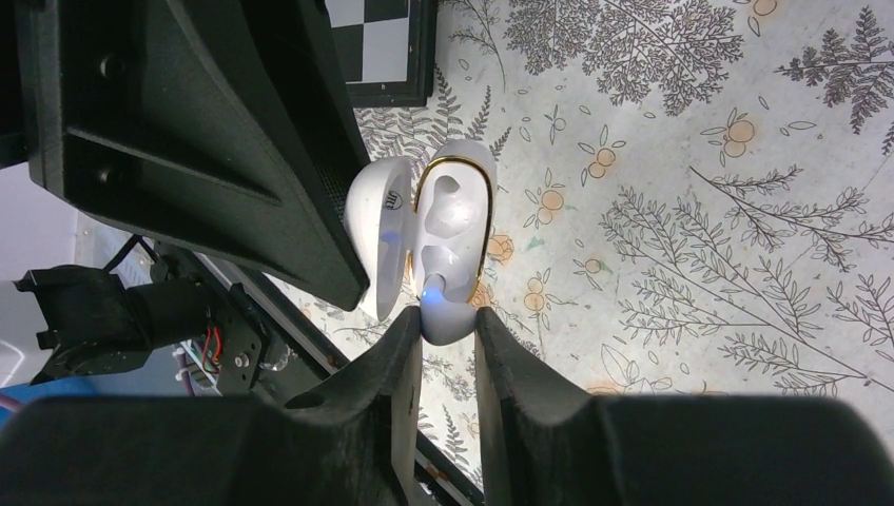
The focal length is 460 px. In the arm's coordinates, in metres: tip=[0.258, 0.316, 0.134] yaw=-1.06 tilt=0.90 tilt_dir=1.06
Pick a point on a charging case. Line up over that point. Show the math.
Charging case: pixel (426, 232)
Going straight down, the gripper lands at: (576, 262)
Gap right in the picture ~ -0.002 m
Gap up in the picture ~ 0.027 m
Picture right, in the arm's axes = (cos(yaw), sin(yaw)) = (cos(-1.06), sin(-1.06)) = (0.489, -0.872)
Picture up, in the arm's axes = (-sin(yaw), cos(yaw)) = (0.872, 0.489)
Move = gap right * picture right + gap up * picture up = -0.002 * (0.489, -0.872) + 0.027 * (0.872, 0.489) = (0.023, 0.015) m
New position = tip + move = (0.258, 0.316) + (0.023, 0.015) = (0.281, 0.331) m
Distance to move = sqrt(0.023**2 + 0.015**2) = 0.027 m
Lined up to begin with (within 0.02 m)? 0.027 >= 0.02, so no
